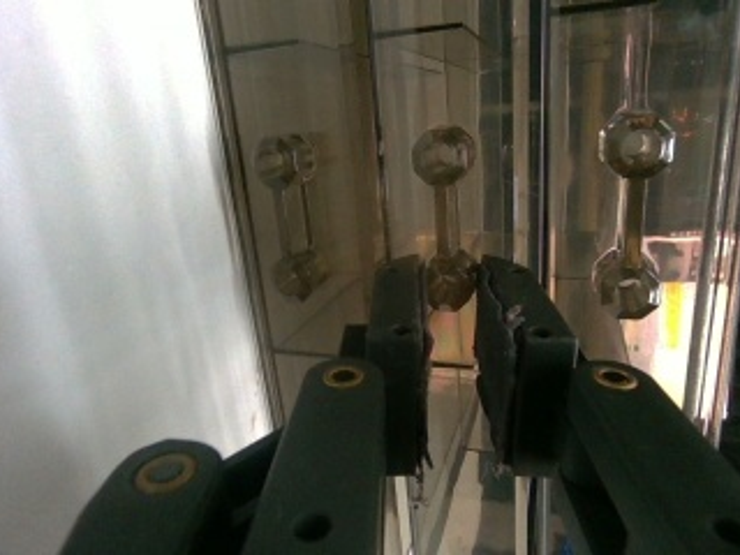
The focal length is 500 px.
Query: The point at column 200, row 65 — depth? In meters, please. Return JSON.
Result: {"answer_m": 0.106}
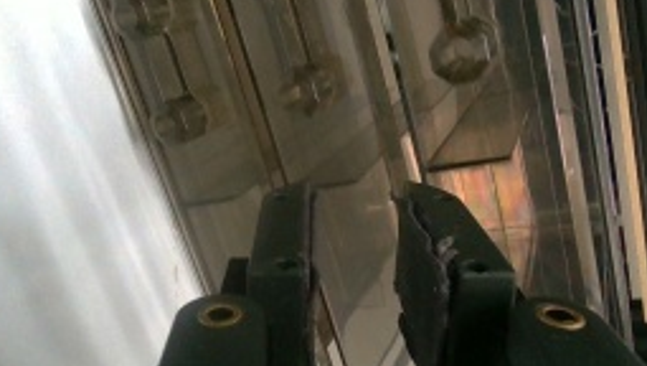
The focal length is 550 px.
Query: The point at column 300, row 341 — depth? In meters, please. Return JSON.
Result: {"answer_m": 0.076}
